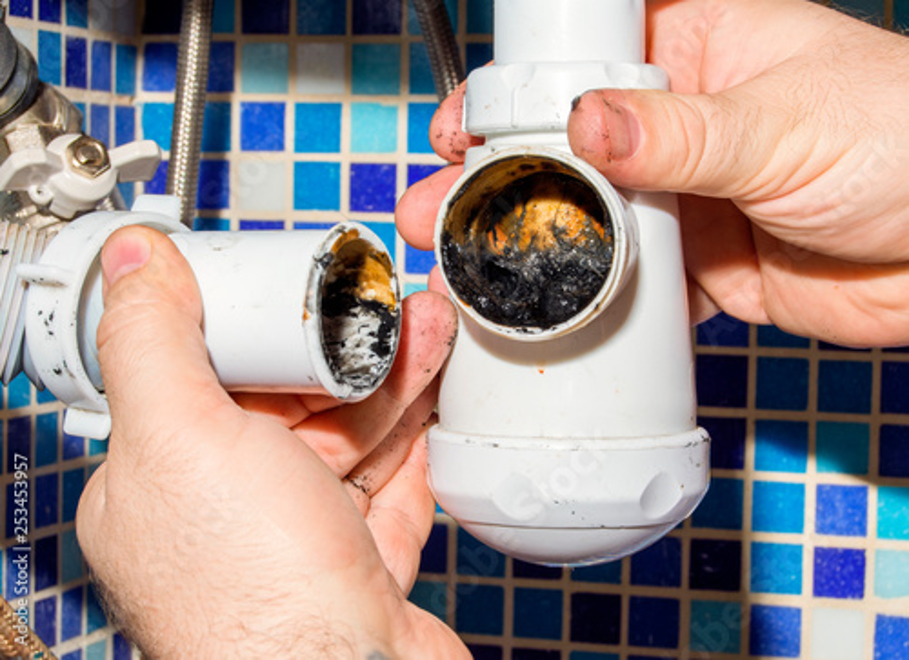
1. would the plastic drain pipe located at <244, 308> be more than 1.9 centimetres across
yes
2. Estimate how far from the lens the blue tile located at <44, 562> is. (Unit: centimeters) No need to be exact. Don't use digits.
fifty-two centimetres
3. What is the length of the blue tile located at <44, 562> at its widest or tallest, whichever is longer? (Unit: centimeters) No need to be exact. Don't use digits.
two centimetres
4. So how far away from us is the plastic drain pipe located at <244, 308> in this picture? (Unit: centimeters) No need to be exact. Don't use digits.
thirty-eight centimetres
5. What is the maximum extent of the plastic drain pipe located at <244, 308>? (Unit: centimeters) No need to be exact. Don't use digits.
ten centimetres
